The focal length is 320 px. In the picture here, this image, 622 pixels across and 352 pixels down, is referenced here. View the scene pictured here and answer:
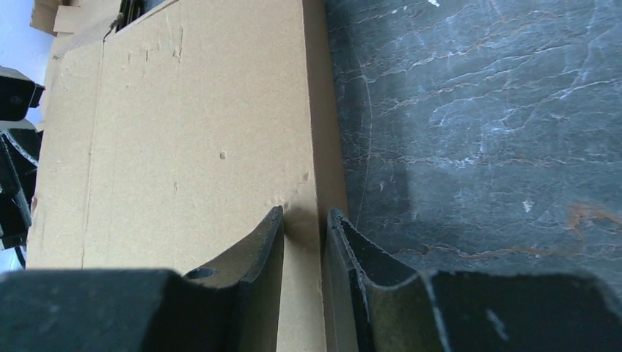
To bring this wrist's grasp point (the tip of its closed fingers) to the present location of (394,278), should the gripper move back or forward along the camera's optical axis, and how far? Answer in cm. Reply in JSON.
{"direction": "back", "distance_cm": 7.9}

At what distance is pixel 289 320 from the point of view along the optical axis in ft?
0.462

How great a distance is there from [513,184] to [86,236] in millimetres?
278

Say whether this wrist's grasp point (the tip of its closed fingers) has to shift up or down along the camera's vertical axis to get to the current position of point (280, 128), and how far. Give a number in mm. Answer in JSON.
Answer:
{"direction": "up", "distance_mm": 42}

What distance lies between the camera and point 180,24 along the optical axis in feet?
0.704

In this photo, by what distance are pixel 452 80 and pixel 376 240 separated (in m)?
0.099

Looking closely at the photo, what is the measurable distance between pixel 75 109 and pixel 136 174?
0.109m

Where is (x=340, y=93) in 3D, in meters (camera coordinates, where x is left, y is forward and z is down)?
(-0.021, 0.216, -0.057)

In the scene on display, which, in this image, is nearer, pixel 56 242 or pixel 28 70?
pixel 56 242

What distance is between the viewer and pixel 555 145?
140mm

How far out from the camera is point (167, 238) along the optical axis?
0.192m

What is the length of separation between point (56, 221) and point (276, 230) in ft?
0.784

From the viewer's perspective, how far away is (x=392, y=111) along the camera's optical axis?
19.2cm

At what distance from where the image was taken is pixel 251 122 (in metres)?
0.173

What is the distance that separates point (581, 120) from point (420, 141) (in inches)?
2.74

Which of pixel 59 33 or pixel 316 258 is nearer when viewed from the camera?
pixel 316 258

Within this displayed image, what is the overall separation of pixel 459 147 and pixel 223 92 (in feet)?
0.444

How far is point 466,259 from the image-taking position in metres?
0.155

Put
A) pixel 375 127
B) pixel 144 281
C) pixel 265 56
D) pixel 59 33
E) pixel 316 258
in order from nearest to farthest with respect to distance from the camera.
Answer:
1. pixel 144 281
2. pixel 316 258
3. pixel 265 56
4. pixel 375 127
5. pixel 59 33

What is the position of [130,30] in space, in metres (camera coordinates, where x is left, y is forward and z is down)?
(0.138, 0.241, -0.113)

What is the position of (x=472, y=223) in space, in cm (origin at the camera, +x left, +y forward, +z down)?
(-8.1, 15.6, 2.3)

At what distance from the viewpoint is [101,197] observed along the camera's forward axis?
232 mm

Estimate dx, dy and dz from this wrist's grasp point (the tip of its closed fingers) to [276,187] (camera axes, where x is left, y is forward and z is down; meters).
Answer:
(0.015, 0.009, -0.012)

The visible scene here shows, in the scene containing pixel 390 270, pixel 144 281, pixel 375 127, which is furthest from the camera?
pixel 375 127

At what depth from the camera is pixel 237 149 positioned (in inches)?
6.91

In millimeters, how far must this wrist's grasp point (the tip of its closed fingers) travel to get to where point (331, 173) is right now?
35

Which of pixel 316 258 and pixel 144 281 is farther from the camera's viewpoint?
pixel 316 258
